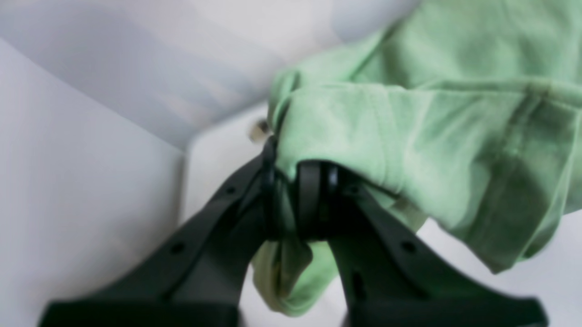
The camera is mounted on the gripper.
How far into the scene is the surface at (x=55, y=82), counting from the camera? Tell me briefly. About 50.2 centimetres from the camera.
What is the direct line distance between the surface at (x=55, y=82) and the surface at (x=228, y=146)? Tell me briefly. roughly 37.3 centimetres
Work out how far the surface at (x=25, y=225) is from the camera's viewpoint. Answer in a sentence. The camera is 40.8 centimetres from the surface at (x=25, y=225).
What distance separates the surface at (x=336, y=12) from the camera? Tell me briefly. 46.4 centimetres or so.
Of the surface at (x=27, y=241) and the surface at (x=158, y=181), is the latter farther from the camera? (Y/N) Y.
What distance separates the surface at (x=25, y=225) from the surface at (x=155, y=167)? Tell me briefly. About 26.5 centimetres apart.
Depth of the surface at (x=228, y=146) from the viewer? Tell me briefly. Approximately 56.8 centimetres.
